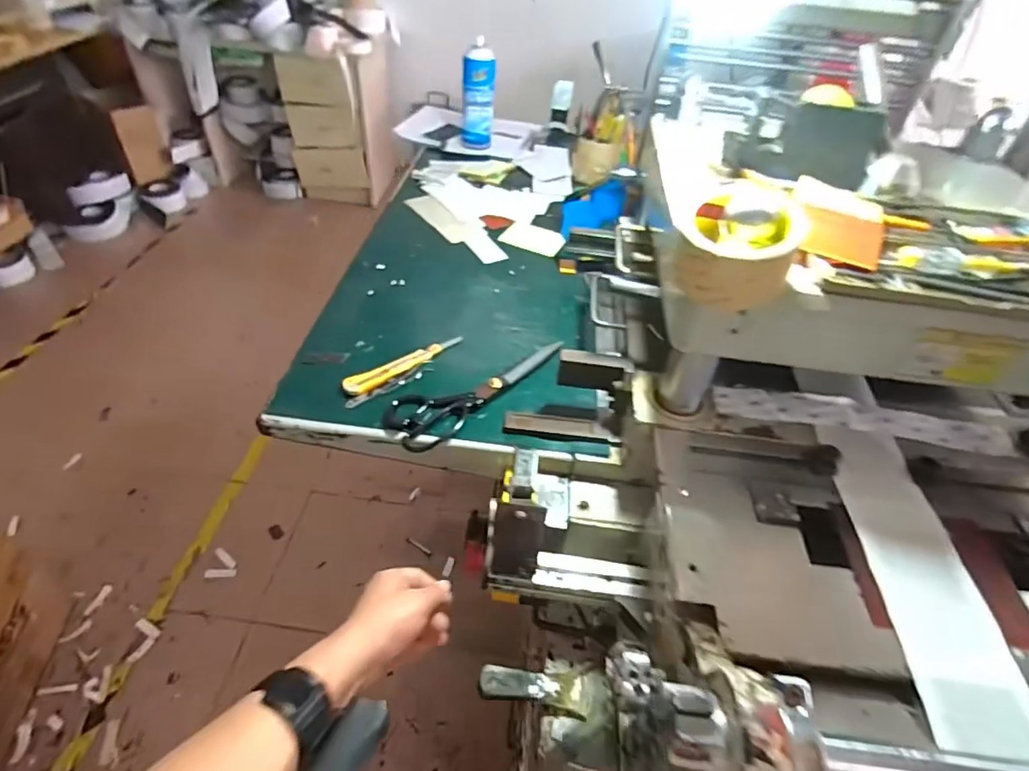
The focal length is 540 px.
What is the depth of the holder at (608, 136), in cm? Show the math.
Opposite edges: (604, 88), (603, 179)
Real size across the line of sight ≈ 17.8 cm
Size in pixels = √((604 - 603)² + (179 - 88)²) = 91 px
Depth = focal length × real size / size in pixels = 540 × 17.8 / 91 = 105.6 cm
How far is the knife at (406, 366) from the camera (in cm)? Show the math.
Opposite edges: (341, 388), (461, 341)
Real size across the line of sight ≈ 16.1 cm
Size in pixels = √((461 - 341)² + (388 - 341)²) = 129 px
Depth = focal length × real size / size in pixels = 540 × 16.1 / 129 = 67.4 cm
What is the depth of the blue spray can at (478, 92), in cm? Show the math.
Opposite edges: (480, 35), (476, 149)
Real size across the line of sight ≈ 23.1 cm
Size in pixels = √((480 - 476)² + (149 - 35)²) = 114 px
Depth = focal length × real size / size in pixels = 540 × 23.1 / 114 = 109.4 cm
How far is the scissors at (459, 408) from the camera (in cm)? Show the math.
Opposite edges: (383, 413), (560, 351)
Real size across the line of sight ≈ 22.8 cm
Size in pixels = √((560 - 383)² + (413 - 351)²) = 188 px
Depth = focal length × real size / size in pixels = 540 × 22.8 / 188 = 65.5 cm
